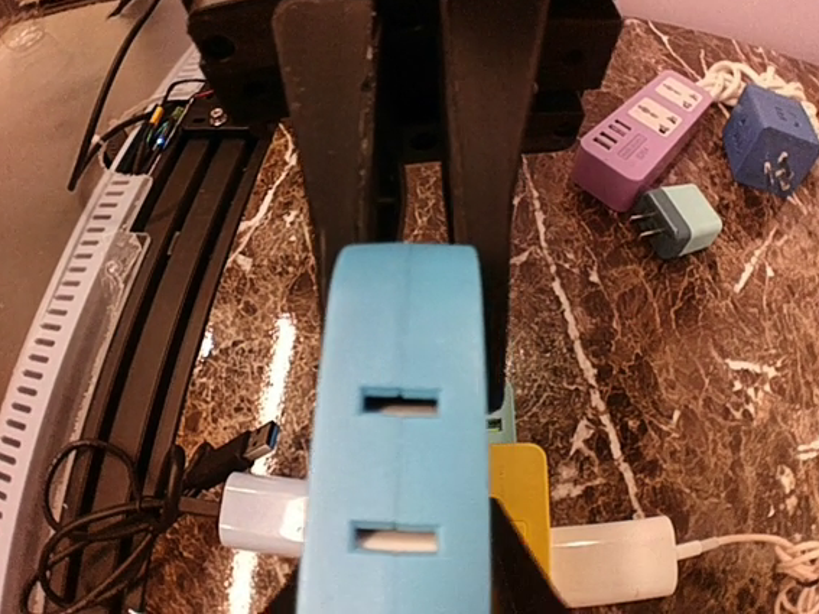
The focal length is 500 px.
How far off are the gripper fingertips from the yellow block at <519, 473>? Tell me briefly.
Close to 1.9 in.
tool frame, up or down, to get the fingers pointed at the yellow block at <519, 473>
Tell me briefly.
Move down.
